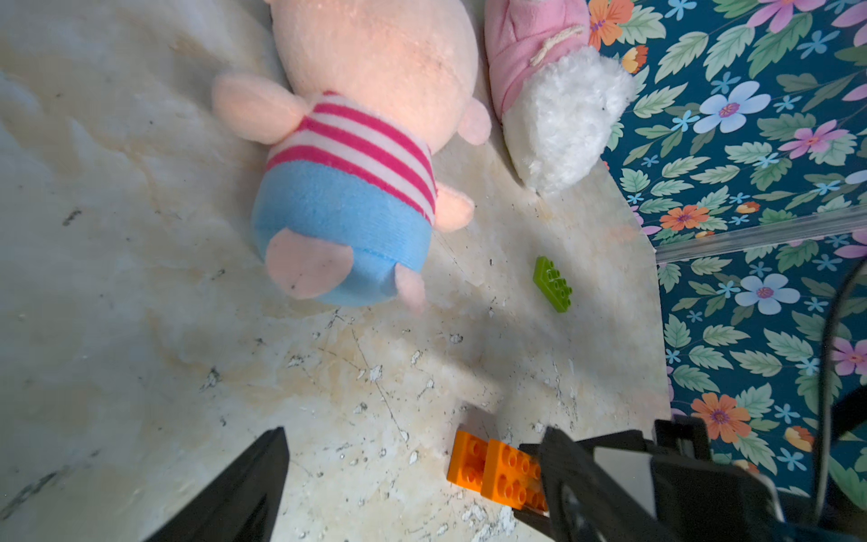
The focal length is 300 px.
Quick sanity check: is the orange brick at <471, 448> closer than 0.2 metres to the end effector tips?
yep

